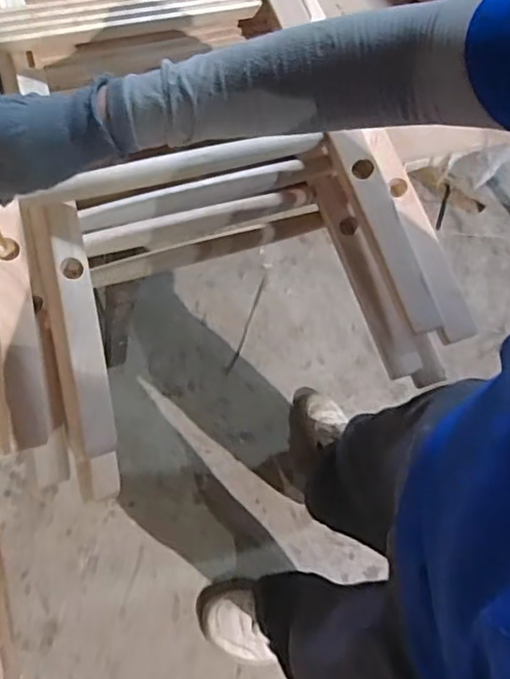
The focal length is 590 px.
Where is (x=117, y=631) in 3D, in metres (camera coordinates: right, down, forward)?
(-0.258, 0.481, 1.195)

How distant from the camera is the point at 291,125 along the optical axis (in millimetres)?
358

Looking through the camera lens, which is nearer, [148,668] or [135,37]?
[135,37]

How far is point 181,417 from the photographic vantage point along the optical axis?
1.318 metres

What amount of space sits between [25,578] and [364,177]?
3.256 feet

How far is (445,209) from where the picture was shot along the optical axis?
5.927 feet

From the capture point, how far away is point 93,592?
1202mm

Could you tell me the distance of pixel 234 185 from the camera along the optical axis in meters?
0.573

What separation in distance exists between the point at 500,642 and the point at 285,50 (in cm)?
29.7

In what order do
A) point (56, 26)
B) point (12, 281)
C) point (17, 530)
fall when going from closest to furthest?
point (12, 281) → point (56, 26) → point (17, 530)

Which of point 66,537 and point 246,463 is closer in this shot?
point 66,537

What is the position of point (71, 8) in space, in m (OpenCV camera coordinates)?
(-0.184, -0.334, 0.510)

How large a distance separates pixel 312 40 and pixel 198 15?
29.6cm

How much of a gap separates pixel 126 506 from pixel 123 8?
0.968m

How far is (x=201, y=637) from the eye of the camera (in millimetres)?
1217

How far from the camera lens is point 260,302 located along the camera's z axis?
4.735ft

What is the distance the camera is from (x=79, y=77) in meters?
0.567

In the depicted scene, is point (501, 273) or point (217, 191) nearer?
point (217, 191)

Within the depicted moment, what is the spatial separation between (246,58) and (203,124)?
4.8cm

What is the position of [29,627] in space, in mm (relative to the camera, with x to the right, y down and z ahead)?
(-410, 475, 1163)

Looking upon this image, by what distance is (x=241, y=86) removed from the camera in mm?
330

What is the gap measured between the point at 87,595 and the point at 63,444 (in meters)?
0.751

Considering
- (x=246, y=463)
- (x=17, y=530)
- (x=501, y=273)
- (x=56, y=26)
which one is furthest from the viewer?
(x=501, y=273)
